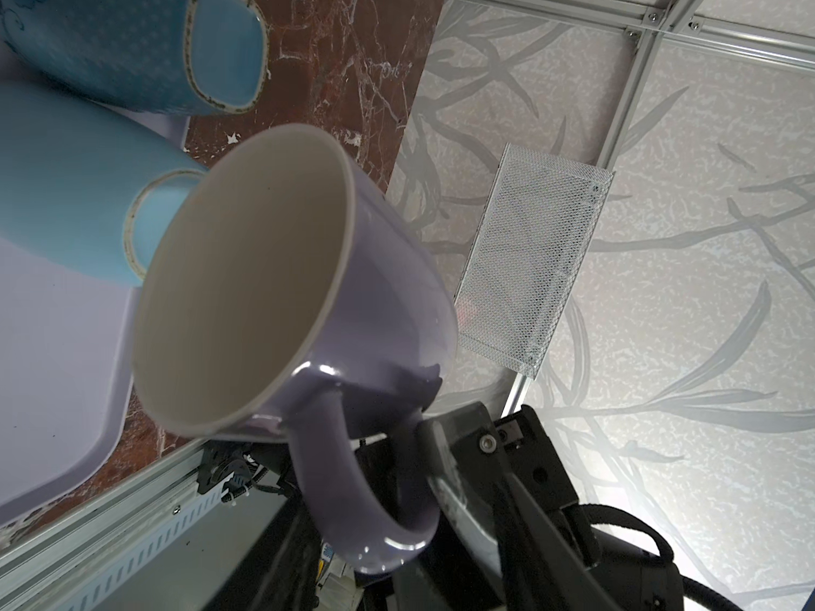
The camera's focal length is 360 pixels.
Operator: If the picture were flipped upside down, would the handle be above the blue mug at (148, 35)?
Robot: Yes
Operator: To have a horizontal scan of the image reach the handle only after the blue mug, should it begin at the left or right edge?
Robot: Left
Operator: Would telling the robot to swing its gripper rightward in the camera frame send it away from it or toward it, with respect to the blue mug?
Robot: Away from it
Operator: If the rule is 'grab the handle unless it is farther from the camera than the blue mug', should the handle be grabbed?
Robot: Yes
Operator: Treating the picture as a map oriented with south at the top, which is further south: the handle or the blue mug?
Robot: The blue mug
